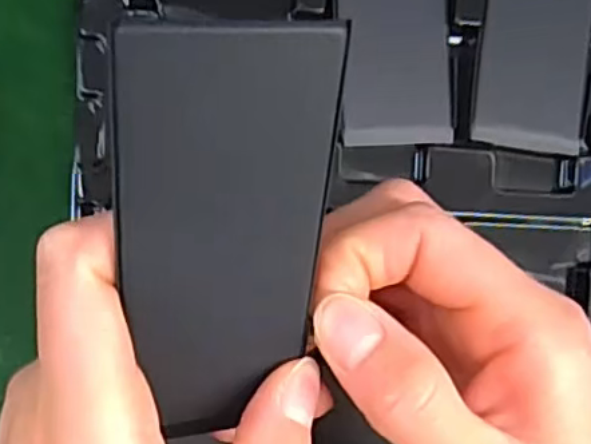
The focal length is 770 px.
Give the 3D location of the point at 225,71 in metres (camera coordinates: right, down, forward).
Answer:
(-0.014, -0.029, 0.154)

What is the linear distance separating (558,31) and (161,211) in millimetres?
203

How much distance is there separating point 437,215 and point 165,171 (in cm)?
7.0

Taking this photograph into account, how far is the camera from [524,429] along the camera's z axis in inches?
7.01

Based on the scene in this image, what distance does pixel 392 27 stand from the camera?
11.51 inches

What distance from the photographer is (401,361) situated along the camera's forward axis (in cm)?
17.1

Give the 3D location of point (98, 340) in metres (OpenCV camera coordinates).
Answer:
(-0.040, 0.024, 0.153)

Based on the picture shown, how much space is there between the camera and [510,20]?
11.76 inches

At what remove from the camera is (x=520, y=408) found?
7.07 inches

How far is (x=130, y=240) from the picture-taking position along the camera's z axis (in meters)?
0.155

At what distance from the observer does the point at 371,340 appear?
17.6 centimetres

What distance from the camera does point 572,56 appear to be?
0.303 m

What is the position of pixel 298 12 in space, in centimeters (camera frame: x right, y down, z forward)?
(0.1, -7.4, 28.8)

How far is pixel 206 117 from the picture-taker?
0.508ft
